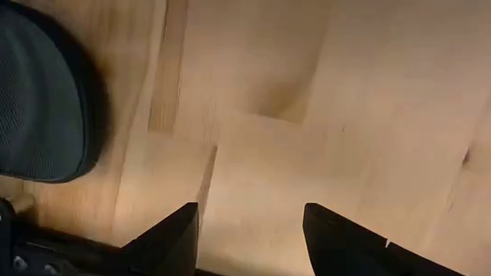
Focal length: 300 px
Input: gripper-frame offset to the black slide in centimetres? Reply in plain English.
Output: The hand-frame displacement from the fingertips to the black slide is 12.6 cm left, 3.9 cm up and 6.9 cm forward.
